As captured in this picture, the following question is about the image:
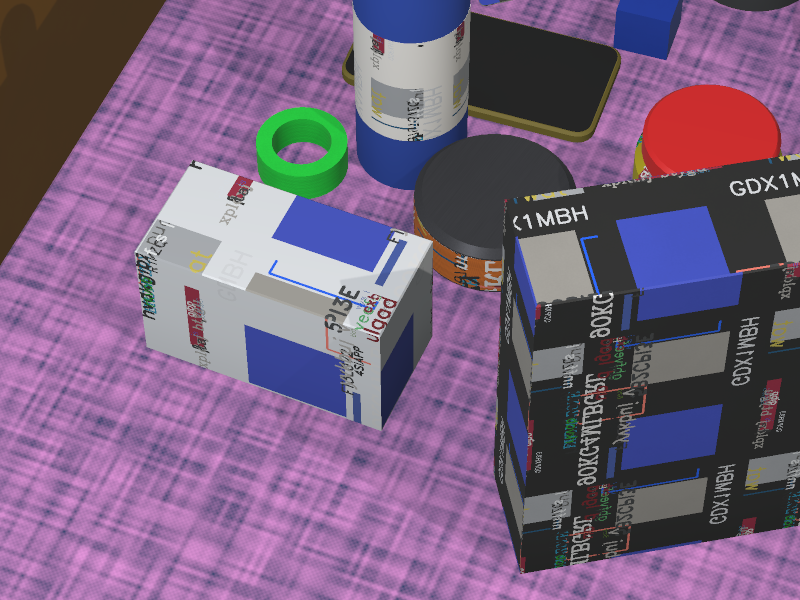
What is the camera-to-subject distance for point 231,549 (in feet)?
4.35

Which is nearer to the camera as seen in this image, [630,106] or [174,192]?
[174,192]

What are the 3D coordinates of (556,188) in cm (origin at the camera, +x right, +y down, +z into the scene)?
(8.1, -5.8, 141.8)

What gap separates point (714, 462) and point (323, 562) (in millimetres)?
197

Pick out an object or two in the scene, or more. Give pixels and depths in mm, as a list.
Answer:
- cube (647, 26): 1503 mm
- box (286, 293): 1320 mm

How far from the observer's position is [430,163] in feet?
4.69

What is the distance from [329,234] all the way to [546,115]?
0.19 m

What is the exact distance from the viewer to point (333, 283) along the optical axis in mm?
1323

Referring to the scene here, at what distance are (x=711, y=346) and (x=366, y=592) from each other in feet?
0.74

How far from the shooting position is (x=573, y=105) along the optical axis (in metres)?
1.49

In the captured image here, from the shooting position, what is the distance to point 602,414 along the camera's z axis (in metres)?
1.22

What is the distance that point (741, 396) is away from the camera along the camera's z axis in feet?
4.04

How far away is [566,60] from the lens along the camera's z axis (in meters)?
1.51

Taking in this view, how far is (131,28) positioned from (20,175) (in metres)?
0.17

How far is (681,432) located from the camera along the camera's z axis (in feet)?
4.08

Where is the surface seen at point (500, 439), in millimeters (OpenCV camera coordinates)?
(48, 67, 1309)

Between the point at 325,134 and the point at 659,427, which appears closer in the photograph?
the point at 659,427

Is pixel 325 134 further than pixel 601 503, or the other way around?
pixel 325 134
